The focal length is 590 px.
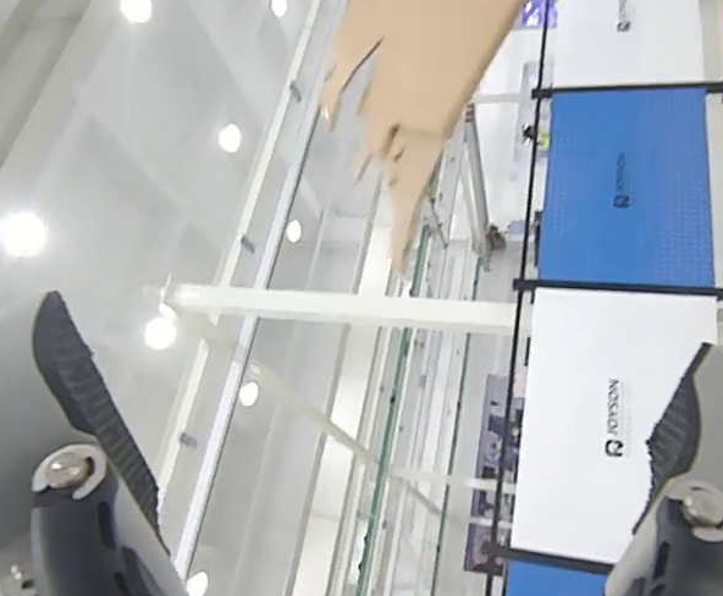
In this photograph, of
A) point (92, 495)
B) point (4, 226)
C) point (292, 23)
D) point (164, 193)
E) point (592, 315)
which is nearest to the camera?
point (92, 495)

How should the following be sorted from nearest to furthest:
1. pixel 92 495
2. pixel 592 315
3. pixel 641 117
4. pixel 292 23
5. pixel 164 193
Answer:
pixel 92 495, pixel 592 315, pixel 641 117, pixel 164 193, pixel 292 23

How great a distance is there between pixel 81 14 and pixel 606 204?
416.3 cm

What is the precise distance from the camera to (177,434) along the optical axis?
4.18 meters

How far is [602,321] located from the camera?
2979mm

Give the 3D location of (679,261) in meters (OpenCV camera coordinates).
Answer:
(1.676, -0.191, 3.008)

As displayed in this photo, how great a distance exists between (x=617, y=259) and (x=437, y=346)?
9.759ft

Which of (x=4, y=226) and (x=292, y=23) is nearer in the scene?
(x=4, y=226)

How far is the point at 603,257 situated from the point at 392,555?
356.1cm

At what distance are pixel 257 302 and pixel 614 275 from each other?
2188 millimetres

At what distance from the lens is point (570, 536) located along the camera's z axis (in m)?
2.56

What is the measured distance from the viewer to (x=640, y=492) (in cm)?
256.2

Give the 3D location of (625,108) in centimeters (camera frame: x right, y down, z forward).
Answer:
(161.7, -116.2, 353.5)

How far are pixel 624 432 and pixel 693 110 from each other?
2011 mm

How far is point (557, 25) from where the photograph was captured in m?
4.02

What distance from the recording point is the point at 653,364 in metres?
2.81

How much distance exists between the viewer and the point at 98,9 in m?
4.62

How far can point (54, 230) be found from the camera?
14.040 ft

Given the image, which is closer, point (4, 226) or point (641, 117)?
point (641, 117)

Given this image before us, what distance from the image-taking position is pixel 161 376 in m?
4.54

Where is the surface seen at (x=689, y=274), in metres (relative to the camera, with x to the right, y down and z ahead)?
(1.705, -0.126, 2.964)

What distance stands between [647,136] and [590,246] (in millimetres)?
821
